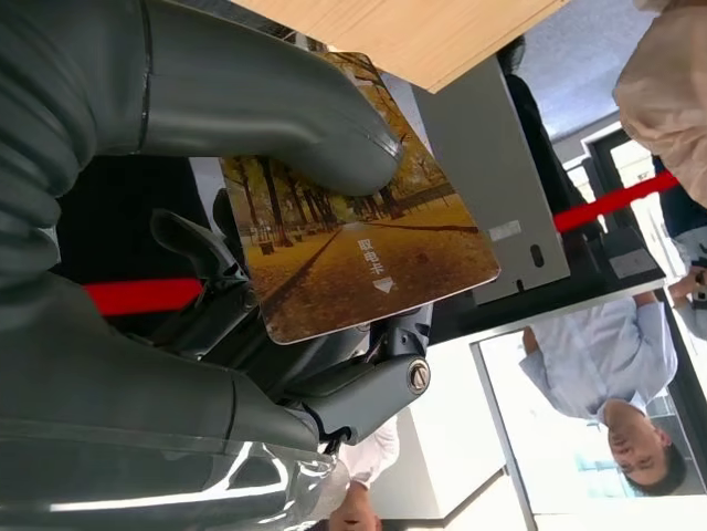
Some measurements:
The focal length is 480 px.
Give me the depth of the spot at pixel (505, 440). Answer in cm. about 328.0 cm
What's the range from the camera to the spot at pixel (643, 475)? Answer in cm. about 144.2 cm
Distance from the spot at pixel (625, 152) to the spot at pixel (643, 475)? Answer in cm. about 222.1 cm
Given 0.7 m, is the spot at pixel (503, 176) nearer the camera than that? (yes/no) no
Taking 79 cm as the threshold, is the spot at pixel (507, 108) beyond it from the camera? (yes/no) yes
